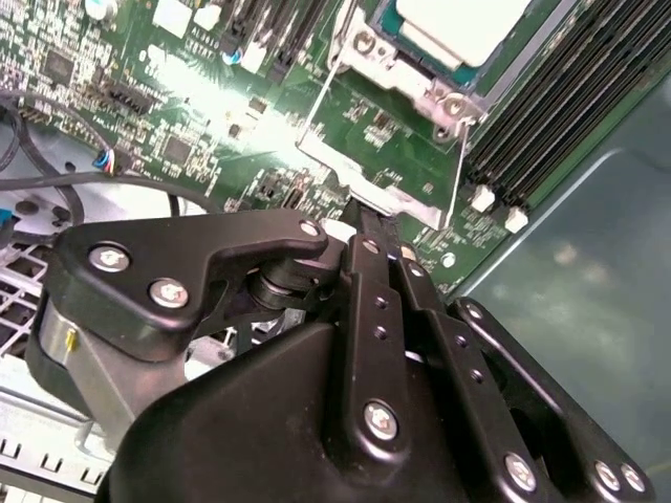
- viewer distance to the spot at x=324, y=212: 21.2cm
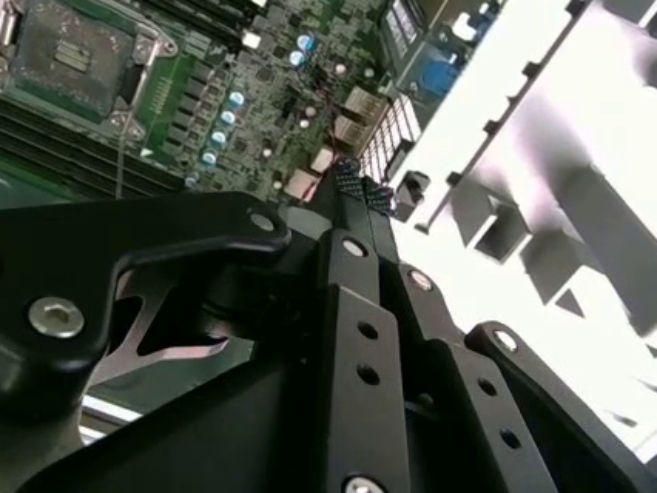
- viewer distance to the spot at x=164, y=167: 36.9cm
